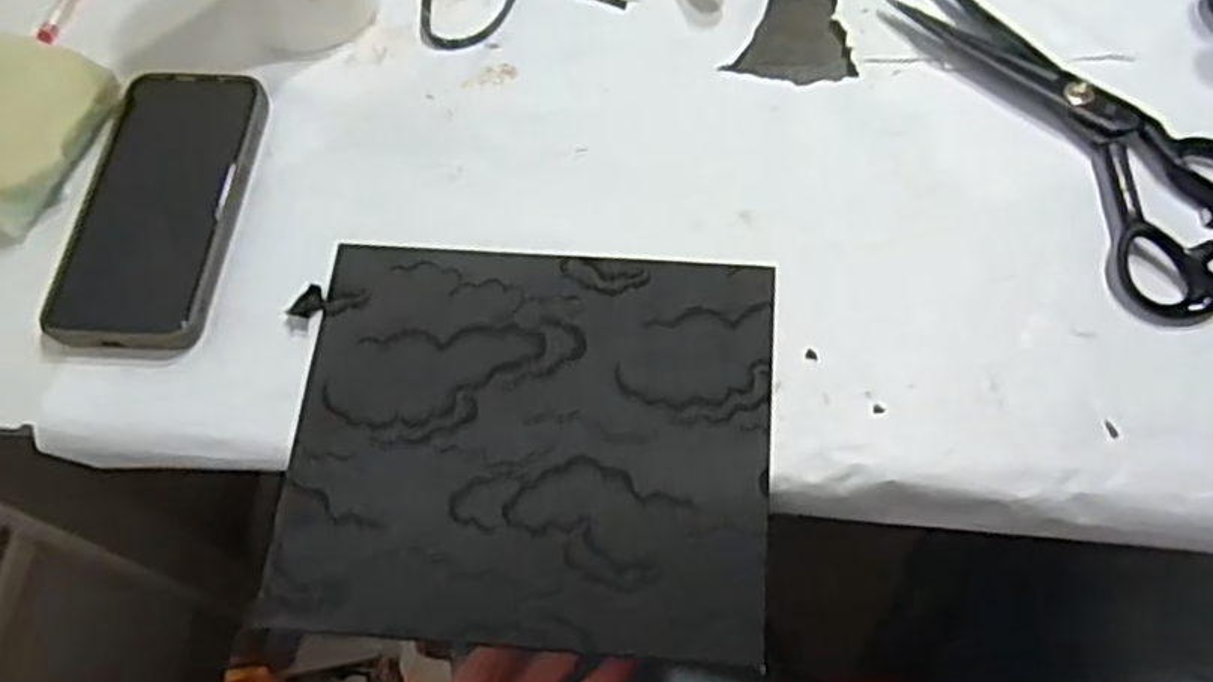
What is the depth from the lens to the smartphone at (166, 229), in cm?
49.2
